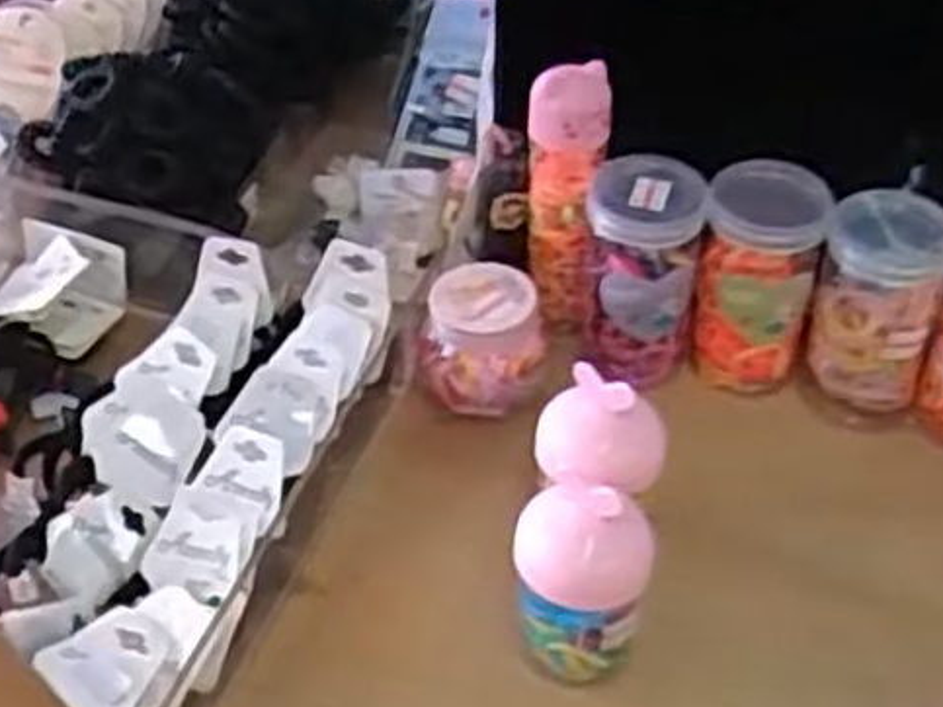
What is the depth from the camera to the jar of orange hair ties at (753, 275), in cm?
67.4
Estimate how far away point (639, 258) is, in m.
0.658
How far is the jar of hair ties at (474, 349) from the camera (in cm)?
68.7
